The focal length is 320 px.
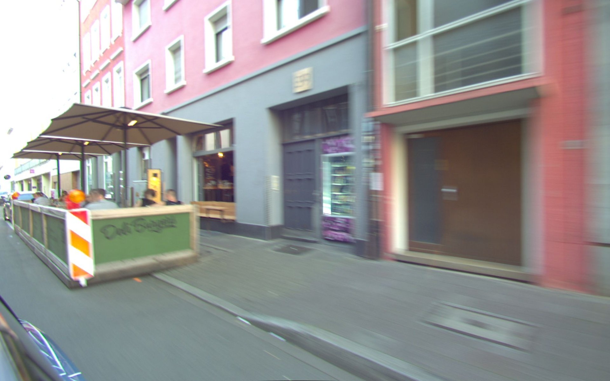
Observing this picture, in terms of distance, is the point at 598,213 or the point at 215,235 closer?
the point at 598,213

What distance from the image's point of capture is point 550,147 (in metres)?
3.83

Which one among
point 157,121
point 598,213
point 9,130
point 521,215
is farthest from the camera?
point 9,130

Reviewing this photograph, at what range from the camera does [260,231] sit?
7862 millimetres

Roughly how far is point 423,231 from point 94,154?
1091 centimetres

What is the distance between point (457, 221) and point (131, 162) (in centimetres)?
1383

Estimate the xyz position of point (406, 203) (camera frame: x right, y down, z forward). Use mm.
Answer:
(1854, 242, 5510)

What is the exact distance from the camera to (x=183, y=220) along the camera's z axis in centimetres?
602

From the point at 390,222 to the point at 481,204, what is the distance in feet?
4.52

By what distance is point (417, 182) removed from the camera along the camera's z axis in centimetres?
541

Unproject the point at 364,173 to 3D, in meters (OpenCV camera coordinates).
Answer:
(1.17, -0.29, 5.79)

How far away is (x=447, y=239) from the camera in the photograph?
505cm

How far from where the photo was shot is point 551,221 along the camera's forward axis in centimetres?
386

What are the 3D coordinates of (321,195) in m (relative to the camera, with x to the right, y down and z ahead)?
(0.46, 0.12, 7.10)

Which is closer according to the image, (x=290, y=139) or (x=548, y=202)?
(x=548, y=202)

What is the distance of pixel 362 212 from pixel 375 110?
1.81 meters

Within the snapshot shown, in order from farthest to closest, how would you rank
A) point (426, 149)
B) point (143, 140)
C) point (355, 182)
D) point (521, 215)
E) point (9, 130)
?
1. point (9, 130)
2. point (143, 140)
3. point (355, 182)
4. point (426, 149)
5. point (521, 215)

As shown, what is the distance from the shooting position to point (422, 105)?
4.53m

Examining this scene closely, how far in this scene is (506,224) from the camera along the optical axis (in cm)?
451

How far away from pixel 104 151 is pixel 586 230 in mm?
12375

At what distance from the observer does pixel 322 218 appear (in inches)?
278

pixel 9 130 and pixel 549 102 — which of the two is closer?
pixel 549 102

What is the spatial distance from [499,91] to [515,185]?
1.39m
